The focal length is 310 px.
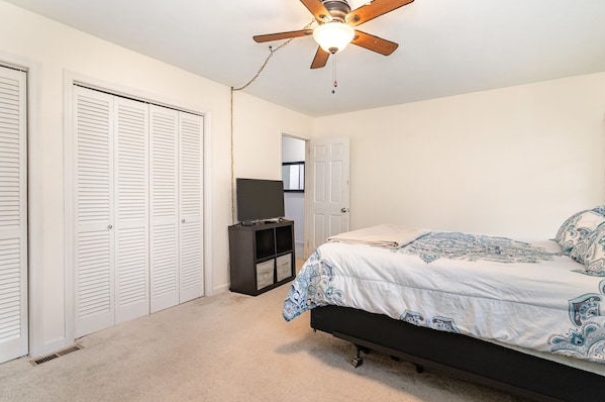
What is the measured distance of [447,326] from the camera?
5.58ft

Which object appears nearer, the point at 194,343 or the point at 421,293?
the point at 421,293

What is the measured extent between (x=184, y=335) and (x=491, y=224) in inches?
142

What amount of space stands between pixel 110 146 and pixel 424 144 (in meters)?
3.67

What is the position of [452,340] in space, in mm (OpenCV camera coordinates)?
(860, 798, 1718)

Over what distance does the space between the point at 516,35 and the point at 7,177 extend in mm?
3947

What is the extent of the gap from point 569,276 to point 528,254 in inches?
22.0

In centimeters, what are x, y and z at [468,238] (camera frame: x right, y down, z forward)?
(148, 34, 269)

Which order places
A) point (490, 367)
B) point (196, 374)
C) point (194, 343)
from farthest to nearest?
point (194, 343) > point (196, 374) > point (490, 367)

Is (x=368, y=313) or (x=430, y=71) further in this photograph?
(x=430, y=71)

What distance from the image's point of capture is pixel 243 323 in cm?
277

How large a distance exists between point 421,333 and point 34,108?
10.0ft

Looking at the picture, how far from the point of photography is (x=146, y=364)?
2.14 meters

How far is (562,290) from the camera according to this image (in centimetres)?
143

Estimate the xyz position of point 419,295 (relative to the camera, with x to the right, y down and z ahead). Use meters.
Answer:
(0.70, 0.56, 1.81)

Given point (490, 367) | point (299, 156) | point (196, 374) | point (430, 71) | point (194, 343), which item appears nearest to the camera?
point (490, 367)

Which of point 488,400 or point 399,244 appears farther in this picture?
point 399,244

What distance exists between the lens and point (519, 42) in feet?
8.33

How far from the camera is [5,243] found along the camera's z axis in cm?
217

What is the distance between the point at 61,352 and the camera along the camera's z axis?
231 cm

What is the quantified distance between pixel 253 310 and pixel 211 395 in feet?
4.20

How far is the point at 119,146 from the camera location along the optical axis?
9.11 feet

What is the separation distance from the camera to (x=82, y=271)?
2535 millimetres
